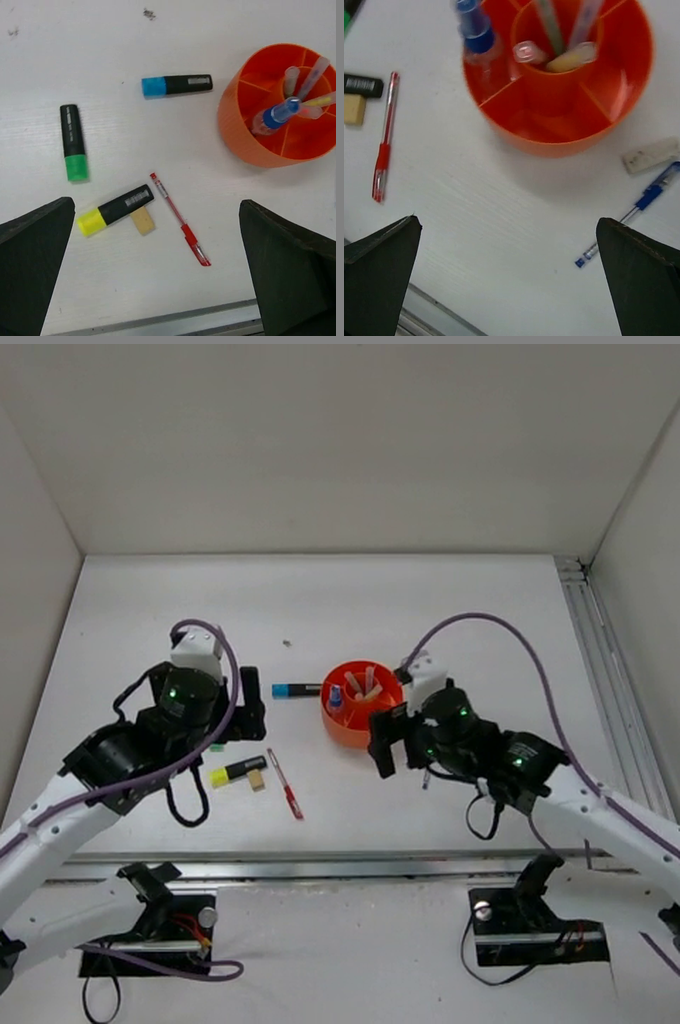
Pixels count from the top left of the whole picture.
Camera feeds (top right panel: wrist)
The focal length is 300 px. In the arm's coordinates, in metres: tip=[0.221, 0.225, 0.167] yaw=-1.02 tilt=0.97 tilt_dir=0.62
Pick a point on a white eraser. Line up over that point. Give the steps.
White eraser: pixel (651, 154)
Going straight down, the gripper lands at: (526, 219)
Offset right in the image: about 0.126 m
Offset up in the image: about 0.061 m
Image right, in the arm's axes = (cos(yaw), sin(yaw)) = (cos(-1.02), sin(-1.02)) = (0.523, -0.852)
Image up, in the arm's axes = (-sin(yaw), cos(yaw)) = (0.852, 0.523)
Move = offset right * image right + offset up * image up = 0.126 * (0.523, -0.852) + 0.061 * (0.852, 0.523) = (0.118, -0.075) m
New position = tip + move = (0.221, 0.225) + (0.118, -0.075) = (0.339, 0.150) m
Distance to move = sqrt(0.118^2 + (-0.075)^2) = 0.140 m
Lined up before the move (within 0.02 m)? 0.140 >= 0.02, so no
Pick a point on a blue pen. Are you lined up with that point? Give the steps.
Blue pen: pixel (634, 212)
Going straight down, the gripper lands at: (526, 219)
Offset right in the image: about 0.108 m
Offset up in the image: about 0.006 m
Image right, in the arm's axes = (cos(yaw), sin(yaw)) = (cos(-1.02), sin(-1.02)) = (0.523, -0.852)
Image up, in the arm's axes = (-sin(yaw), cos(yaw)) = (0.852, 0.523)
Move = offset right * image right + offset up * image up = 0.108 * (0.523, -0.852) + 0.006 * (0.852, 0.523) = (0.062, -0.089) m
New position = tip + move = (0.221, 0.225) + (0.062, -0.089) = (0.283, 0.136) m
Distance to move = sqrt(0.062^2 + (-0.089)^2) = 0.108 m
Lined up (within 0.02 m)? 0.108 >= 0.02, so no
